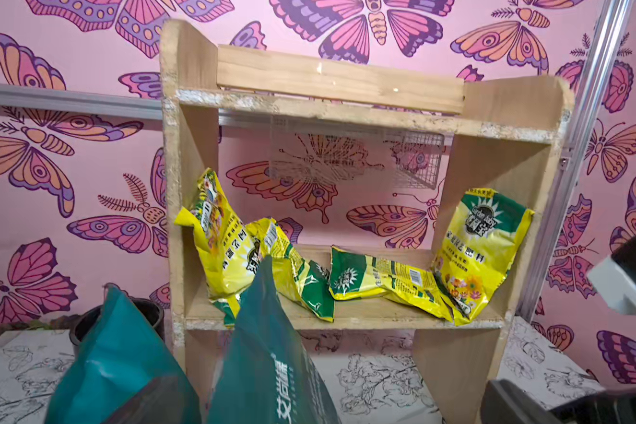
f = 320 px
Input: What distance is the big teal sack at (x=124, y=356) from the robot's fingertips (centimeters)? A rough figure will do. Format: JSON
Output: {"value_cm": 17}
